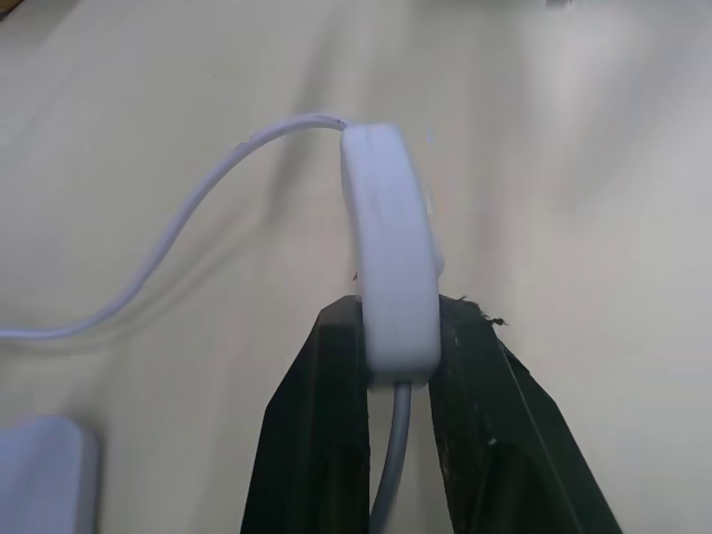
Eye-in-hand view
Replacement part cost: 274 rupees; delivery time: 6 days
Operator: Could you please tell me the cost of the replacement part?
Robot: 274 rupees
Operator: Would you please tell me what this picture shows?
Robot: Two dark gripper jaws are holding a slim white piece with a cord coming out of each end, above a pale surface, with part of a pale rounded object at the lower left.
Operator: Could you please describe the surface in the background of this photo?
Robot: It is a plain, pale off-white surface with some soft shadows on it.
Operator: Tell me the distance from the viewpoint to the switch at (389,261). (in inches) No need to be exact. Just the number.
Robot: 3
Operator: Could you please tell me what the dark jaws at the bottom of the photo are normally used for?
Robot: Gripping and holding objects
